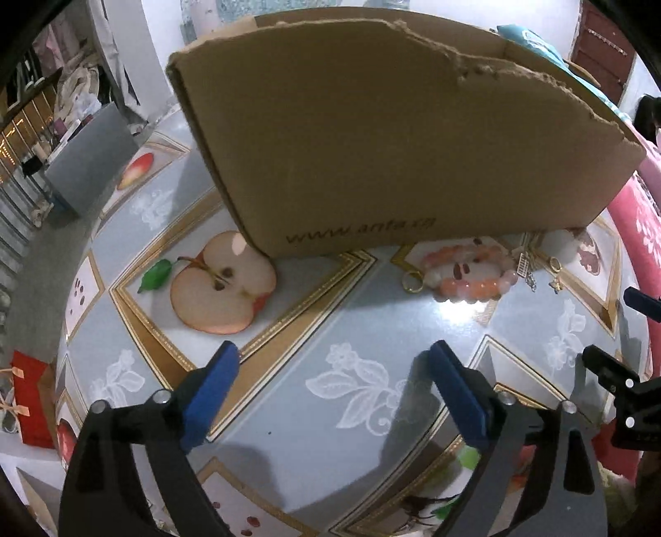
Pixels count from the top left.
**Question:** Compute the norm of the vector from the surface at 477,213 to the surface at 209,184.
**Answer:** 18.2 cm

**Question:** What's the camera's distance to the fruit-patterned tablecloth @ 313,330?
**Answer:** 12.0 cm

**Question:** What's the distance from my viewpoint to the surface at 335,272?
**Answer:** 13.3 cm

